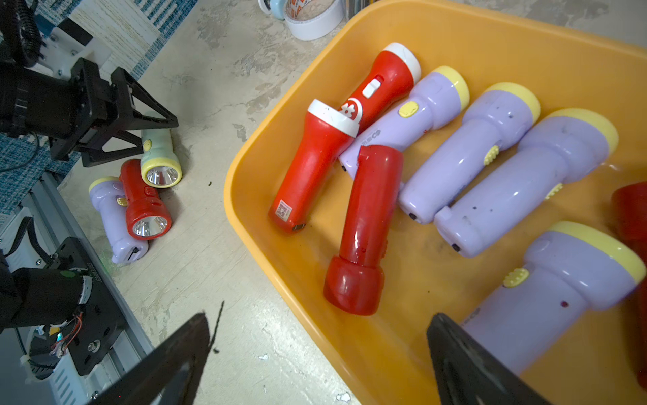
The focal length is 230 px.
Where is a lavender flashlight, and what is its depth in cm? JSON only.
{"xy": [129, 249], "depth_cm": 28.7}
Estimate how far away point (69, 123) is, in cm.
23.4
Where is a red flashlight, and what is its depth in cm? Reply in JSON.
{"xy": [353, 284], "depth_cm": 17.1}
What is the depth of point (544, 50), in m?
0.162
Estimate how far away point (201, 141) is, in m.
0.345
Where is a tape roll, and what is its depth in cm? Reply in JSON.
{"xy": [308, 30], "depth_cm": 32.5}
